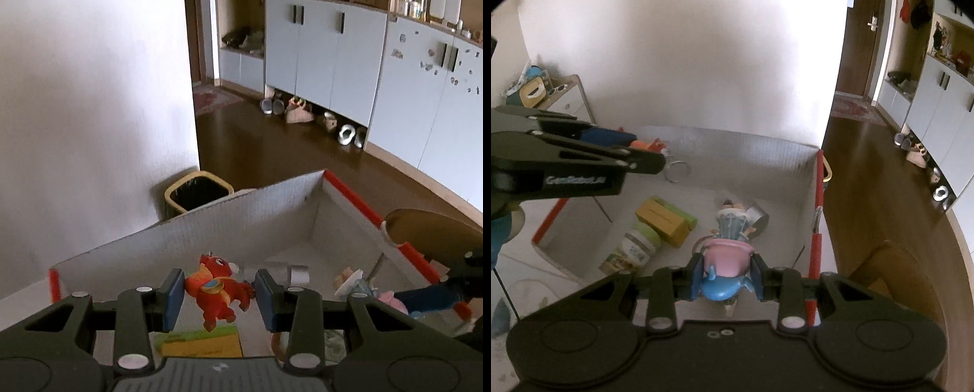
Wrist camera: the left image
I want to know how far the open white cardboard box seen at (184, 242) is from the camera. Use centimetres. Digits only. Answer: 25.3
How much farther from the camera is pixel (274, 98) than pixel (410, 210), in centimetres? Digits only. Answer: 200.4
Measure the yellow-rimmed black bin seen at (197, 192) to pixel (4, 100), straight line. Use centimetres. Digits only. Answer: 81.9
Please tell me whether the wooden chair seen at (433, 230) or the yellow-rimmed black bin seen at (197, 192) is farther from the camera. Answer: yellow-rimmed black bin
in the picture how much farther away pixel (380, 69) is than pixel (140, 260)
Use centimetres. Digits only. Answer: 128.7
